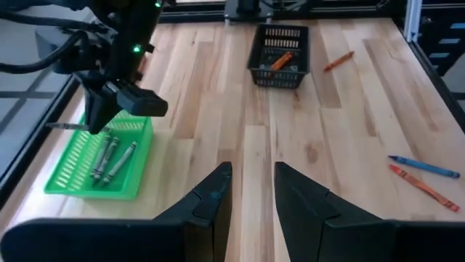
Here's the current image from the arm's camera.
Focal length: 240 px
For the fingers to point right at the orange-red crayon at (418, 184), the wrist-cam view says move down.
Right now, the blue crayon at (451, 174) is fifteen inches from the gripper tips.
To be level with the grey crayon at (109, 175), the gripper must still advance nine inches.
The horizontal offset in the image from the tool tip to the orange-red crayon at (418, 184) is ten inches right.
